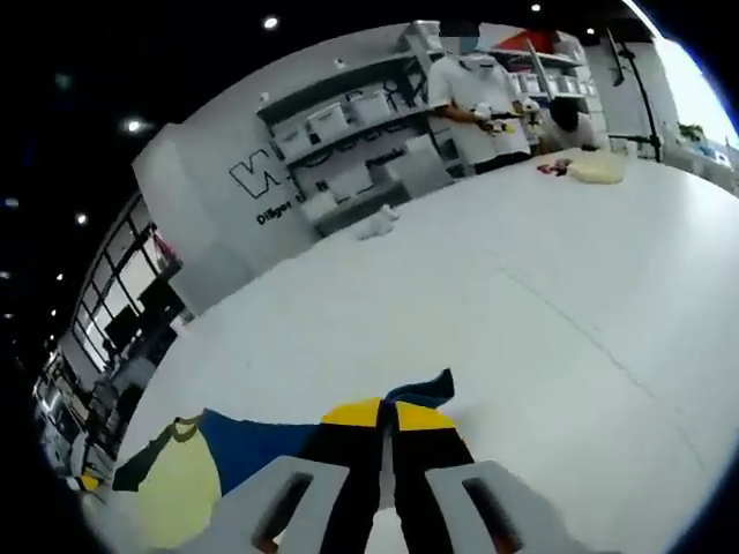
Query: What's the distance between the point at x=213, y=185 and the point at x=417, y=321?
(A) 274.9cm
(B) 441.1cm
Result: A
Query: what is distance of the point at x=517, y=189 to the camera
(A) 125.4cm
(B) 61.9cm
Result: B
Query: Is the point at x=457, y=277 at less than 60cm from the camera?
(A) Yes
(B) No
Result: A
